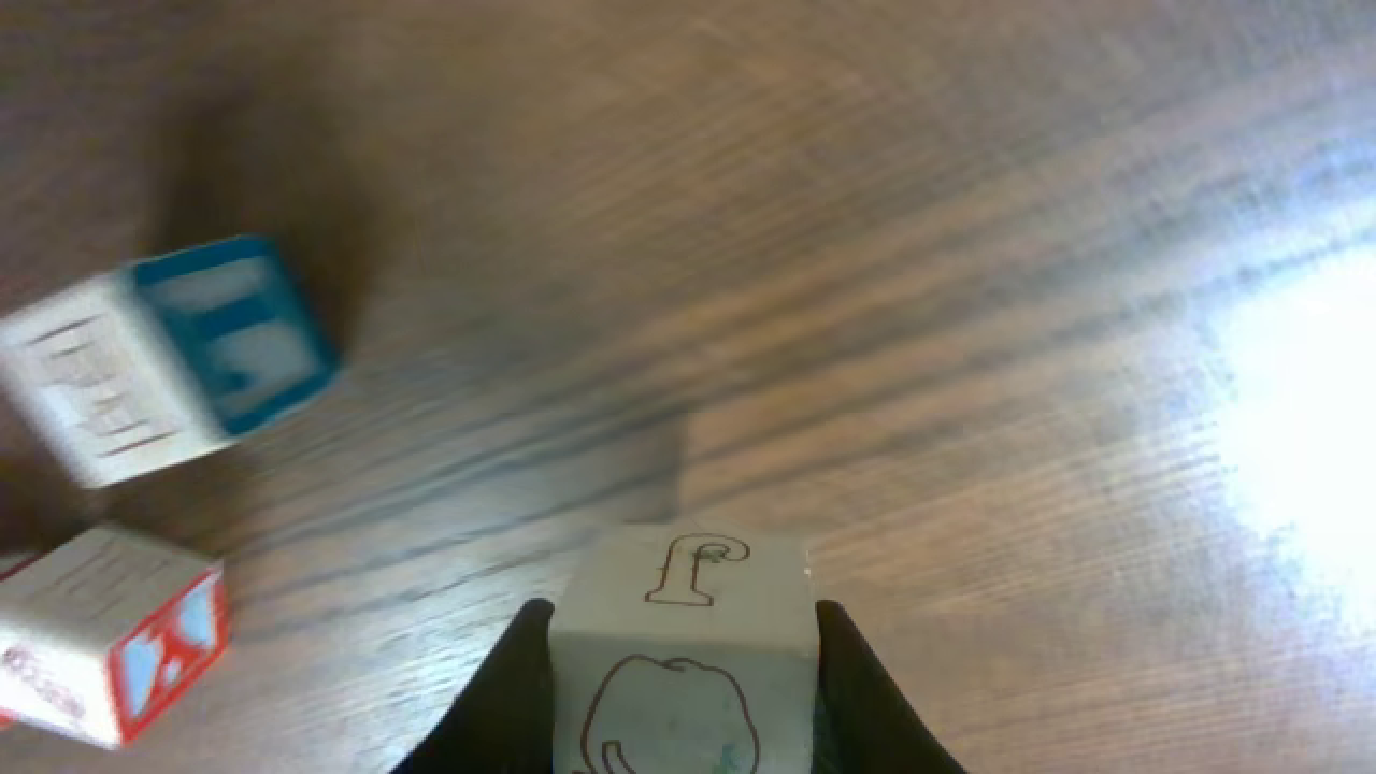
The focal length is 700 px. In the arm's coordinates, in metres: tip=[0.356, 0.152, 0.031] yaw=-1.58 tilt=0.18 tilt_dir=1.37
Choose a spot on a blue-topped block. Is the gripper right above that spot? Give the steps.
Blue-topped block: at (211, 289)
Spot straight below the gripper: (720, 488)
Error right in the image: about -0.082 m
Error up in the image: about 0.039 m
Image right, in the arm's axes = (cos(yaw), sin(yaw)) = (cos(-1.58), sin(-1.58)) = (-0.009, -1.000)
Image up, in the arm's axes = (-sin(yaw), cos(yaw)) = (1.000, -0.009)
Move = error right * image right + error up * image up = -0.082 * (-0.009, -1.000) + 0.039 * (1.000, -0.009) = (0.040, 0.082) m
New position = tip + move = (0.356, 0.152) + (0.040, 0.082) = (0.396, 0.234) m
Distance to move = sqrt(0.040^2 + 0.082^2) = 0.091 m
Lined up (within 0.02 m)? 0.091 >= 0.02, so no
